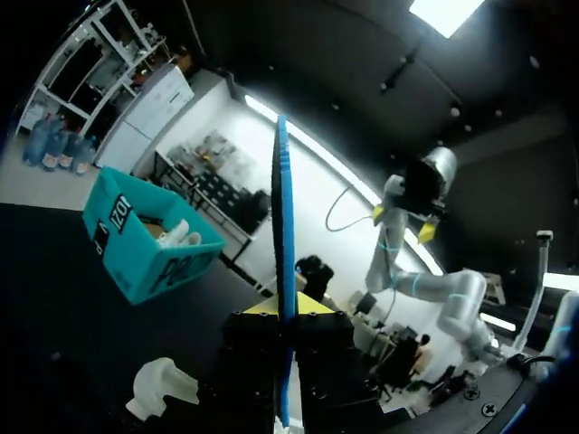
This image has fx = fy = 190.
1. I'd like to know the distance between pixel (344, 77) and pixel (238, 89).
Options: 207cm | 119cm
207cm
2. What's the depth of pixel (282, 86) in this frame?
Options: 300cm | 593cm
300cm
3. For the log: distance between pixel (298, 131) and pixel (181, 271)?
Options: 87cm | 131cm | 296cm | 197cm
296cm
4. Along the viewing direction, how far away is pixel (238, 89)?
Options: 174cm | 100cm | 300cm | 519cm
300cm
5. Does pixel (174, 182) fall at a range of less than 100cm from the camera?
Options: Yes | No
No
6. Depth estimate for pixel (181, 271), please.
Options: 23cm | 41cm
41cm
